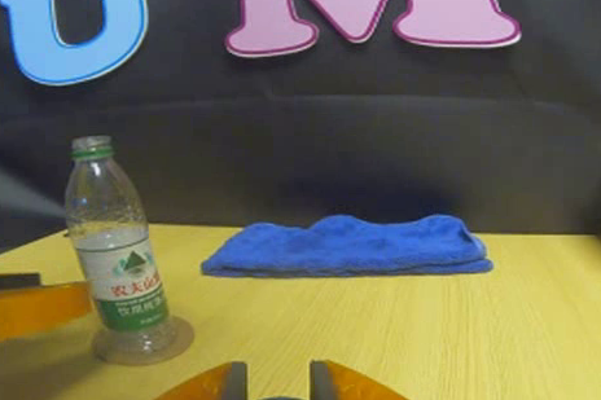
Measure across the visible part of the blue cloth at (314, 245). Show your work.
True size ≈ 34.9 cm
Edge pixels: (223, 245), (482, 245)
Size in pixels = 482 − 223 = 259 px
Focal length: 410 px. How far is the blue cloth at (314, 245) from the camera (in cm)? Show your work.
Distance from the camera = focal length × true size ÷ size in pixels = 410 × 34.9 ÷ 259 = 55.2 cm
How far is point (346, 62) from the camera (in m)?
0.51
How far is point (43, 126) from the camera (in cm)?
68.1
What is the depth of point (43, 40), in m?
0.60
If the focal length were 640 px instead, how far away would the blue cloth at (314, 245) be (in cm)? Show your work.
Distance from the camera = focal length × true size ÷ size in pixels = 640 × 34.9 ÷ 259 = 86.2 cm
